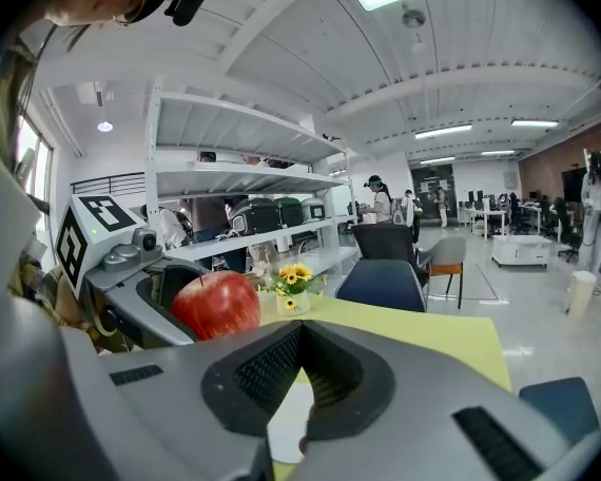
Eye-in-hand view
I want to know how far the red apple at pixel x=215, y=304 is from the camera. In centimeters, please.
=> ~10.9 centimeters
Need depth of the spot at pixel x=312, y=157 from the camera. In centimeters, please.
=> ~205.5 centimeters
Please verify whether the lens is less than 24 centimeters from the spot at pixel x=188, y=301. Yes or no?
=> yes
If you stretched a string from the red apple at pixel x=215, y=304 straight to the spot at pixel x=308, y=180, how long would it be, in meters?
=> ~1.488 meters
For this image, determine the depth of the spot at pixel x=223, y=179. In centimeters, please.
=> ~98.1 centimeters
